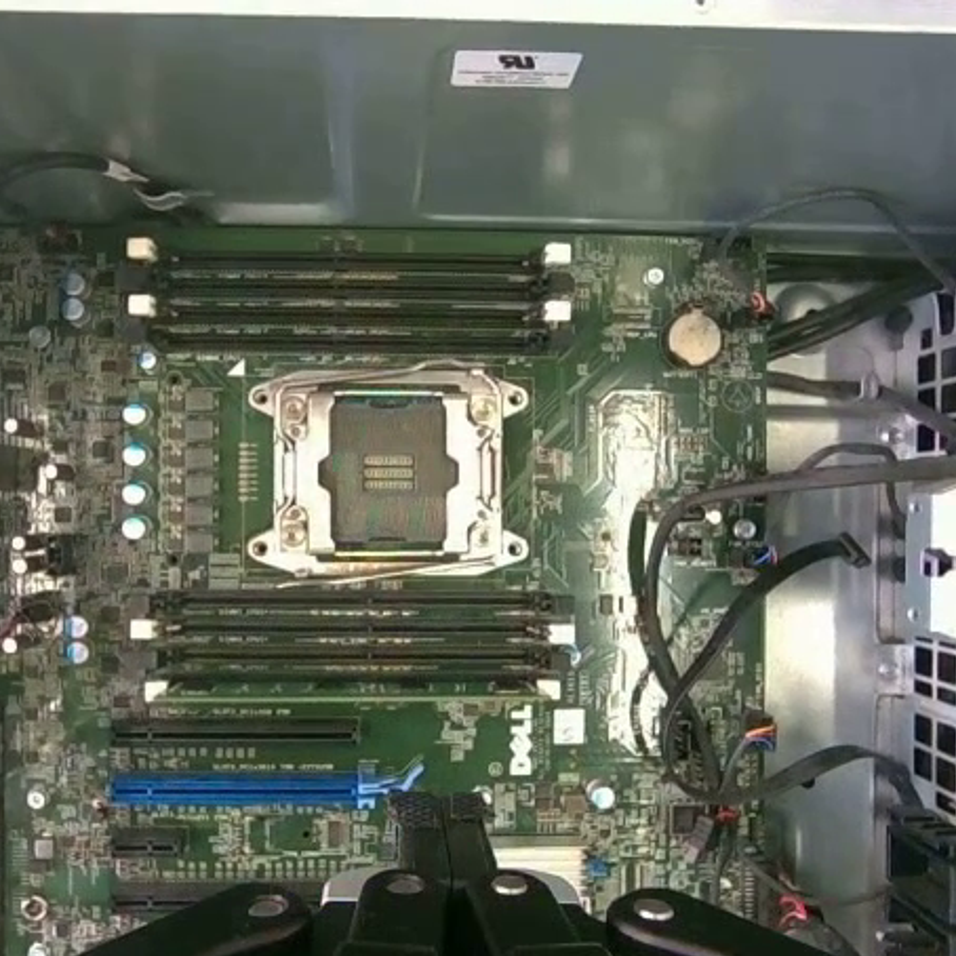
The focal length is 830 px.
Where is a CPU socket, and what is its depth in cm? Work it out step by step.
Pixel: (388, 453)
Edge pixels: (274, 471), (500, 471)
Apparent span = 500 - 274 = 226 px
Actual span ~ 8.3 cm
Depth = focal length * actual span / apparent span = 830 * 8.3 / 226 = 30.5 cm
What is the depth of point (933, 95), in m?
0.203
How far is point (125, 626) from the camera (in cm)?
30.9
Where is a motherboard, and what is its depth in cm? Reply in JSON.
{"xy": [308, 483], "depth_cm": 30.4}
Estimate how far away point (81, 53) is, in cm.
19.1
